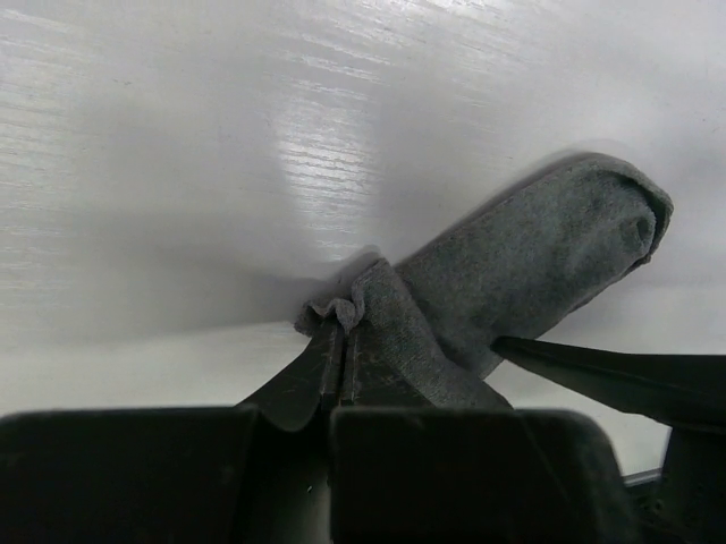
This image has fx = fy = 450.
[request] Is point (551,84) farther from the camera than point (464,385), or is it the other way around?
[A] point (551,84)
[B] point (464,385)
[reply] B
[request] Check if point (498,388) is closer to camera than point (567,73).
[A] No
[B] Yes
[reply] A
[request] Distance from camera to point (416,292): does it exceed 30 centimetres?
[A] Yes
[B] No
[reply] B
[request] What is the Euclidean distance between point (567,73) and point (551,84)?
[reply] 0.6 centimetres
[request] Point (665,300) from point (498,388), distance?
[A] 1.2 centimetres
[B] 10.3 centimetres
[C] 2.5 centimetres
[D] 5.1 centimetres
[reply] B
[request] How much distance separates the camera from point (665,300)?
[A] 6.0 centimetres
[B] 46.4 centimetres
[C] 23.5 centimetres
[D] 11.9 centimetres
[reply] C
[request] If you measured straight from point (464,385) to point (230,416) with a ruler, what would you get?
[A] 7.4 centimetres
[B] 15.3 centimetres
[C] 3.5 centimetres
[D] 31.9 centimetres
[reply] B
